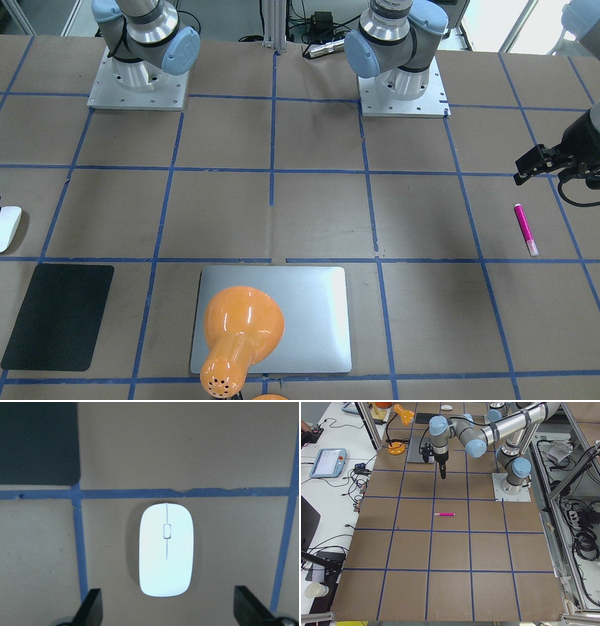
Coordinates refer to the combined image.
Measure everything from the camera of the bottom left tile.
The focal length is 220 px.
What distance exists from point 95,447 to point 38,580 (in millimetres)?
169

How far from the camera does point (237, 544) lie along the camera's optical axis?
252 millimetres

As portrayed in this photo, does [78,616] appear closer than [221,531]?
Yes

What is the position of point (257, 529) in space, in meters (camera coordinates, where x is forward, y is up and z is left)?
(0.248, -0.019, -0.121)

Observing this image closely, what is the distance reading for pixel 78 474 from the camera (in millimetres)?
223

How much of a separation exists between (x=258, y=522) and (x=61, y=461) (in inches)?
8.82

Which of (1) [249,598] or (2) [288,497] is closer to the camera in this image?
(1) [249,598]

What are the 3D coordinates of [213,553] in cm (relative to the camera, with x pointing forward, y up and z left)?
(25.4, -4.8, -7.2)

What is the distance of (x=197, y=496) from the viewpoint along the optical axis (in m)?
0.235

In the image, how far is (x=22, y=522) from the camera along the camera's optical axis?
0.235 metres

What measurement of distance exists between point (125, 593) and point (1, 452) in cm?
20.4

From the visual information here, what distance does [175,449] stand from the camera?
22.1cm

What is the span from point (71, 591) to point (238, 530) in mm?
210

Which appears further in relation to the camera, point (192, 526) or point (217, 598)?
point (217, 598)

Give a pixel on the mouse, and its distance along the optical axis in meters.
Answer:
(166, 556), 0.227 meters

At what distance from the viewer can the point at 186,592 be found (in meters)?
0.267

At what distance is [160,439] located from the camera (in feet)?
0.715

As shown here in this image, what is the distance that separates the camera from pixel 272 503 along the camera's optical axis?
241 millimetres
